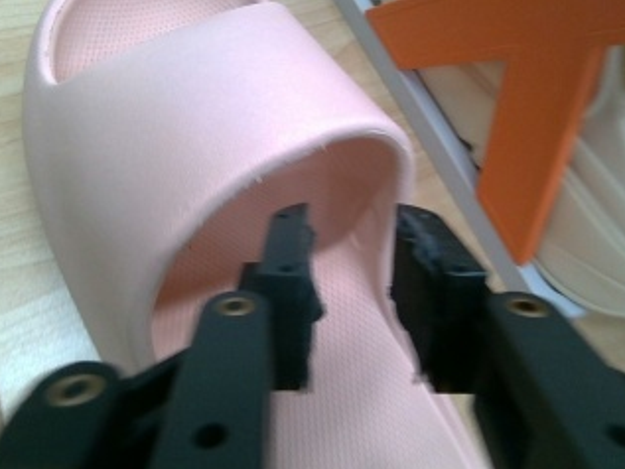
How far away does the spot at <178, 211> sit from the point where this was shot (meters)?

roughly 0.09m

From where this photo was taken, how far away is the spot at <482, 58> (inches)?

roughly 6in

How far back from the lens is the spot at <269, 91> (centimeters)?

roughly 11cm

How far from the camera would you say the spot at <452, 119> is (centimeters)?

roughly 20cm

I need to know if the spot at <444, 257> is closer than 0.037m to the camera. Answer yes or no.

no

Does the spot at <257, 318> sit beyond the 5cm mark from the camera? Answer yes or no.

yes

